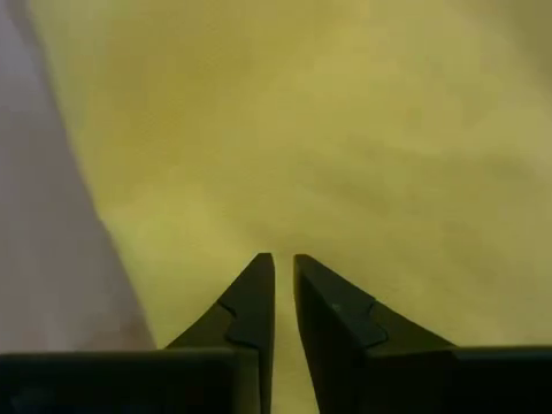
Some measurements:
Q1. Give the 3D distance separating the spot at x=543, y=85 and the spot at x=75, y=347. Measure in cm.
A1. Roughly 19.2cm

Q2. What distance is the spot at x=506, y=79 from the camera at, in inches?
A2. Roughly 5.2in

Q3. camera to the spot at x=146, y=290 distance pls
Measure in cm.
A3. Roughly 13.9cm

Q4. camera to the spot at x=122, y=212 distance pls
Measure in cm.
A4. Roughly 14.8cm

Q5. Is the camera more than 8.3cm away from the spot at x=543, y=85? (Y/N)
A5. Y

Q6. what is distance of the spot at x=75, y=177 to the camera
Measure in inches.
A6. Roughly 6.1in

